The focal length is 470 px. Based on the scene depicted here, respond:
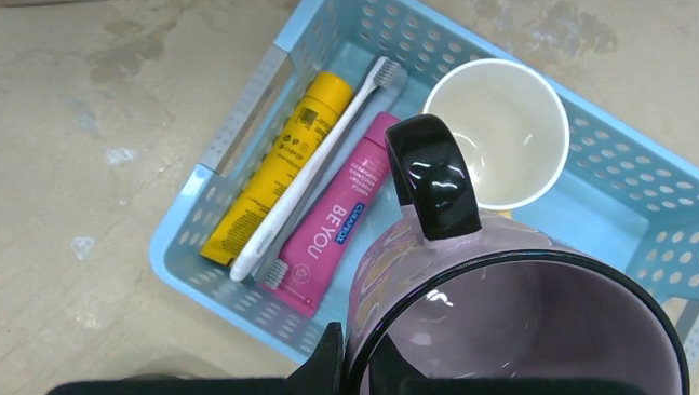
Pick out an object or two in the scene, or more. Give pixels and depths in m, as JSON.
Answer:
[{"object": "black handle", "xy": [429, 178], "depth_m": 0.111}, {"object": "yellow cup", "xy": [495, 131], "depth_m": 0.259}, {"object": "pink tube", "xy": [332, 232], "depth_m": 0.319}, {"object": "yellow tube", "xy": [279, 168], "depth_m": 0.314}, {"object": "purple mug", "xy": [520, 341], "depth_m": 0.159}, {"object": "white toothbrush", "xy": [316, 168], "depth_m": 0.319}]

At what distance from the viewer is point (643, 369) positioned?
0.389 feet

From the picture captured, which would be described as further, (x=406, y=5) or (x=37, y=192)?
(x=37, y=192)

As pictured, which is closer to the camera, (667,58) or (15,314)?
(15,314)

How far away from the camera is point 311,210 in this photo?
0.329 metres

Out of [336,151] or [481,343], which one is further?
[336,151]

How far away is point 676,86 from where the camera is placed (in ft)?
1.168

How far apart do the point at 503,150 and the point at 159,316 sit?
0.852 ft

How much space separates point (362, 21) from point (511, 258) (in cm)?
25.4

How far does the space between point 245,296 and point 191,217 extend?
62mm

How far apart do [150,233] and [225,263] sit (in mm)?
67

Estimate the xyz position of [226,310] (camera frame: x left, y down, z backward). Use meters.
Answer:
(0.066, 0.061, -0.253)

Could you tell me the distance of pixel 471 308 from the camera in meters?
0.159

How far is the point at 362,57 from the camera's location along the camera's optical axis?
35.2 cm

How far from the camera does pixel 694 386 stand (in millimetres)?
333

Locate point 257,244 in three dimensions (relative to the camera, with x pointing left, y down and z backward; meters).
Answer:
(0.060, 0.031, -0.311)

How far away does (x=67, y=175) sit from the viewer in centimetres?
34.5

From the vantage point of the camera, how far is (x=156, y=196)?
0.344 meters
